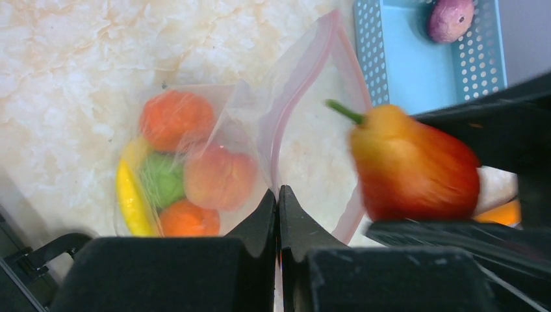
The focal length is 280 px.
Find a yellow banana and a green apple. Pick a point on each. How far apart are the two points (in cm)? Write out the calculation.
Yellow banana: at (130, 195), depth ≈ 31.4 cm
Green apple: at (162, 179), depth ≈ 32.0 cm
Offset across the image ≈ 3.9 cm
Depth offset = 32.0 - 31.4 = 0.6 cm
Total distance = √(offset across the image² + depth offset²) = √(3.9² + 0.6²) = 3.9 cm
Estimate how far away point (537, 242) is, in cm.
9.4
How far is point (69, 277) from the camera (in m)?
0.031
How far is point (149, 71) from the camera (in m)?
0.375
